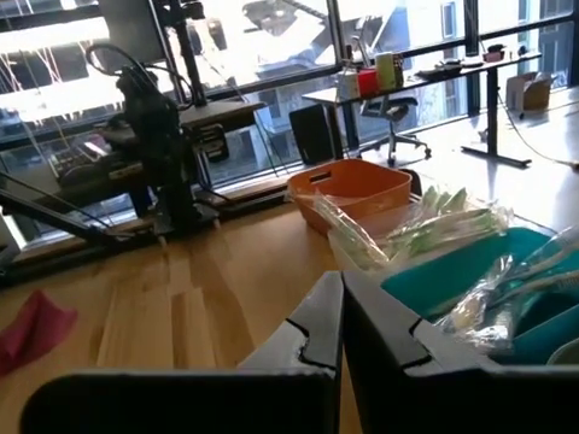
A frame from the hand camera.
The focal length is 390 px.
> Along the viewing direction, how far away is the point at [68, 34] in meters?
3.14
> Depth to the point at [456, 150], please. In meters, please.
3.54
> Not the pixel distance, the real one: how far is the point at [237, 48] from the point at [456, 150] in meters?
2.21
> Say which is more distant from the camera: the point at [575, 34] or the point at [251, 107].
point at [575, 34]
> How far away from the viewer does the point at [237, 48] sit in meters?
3.52
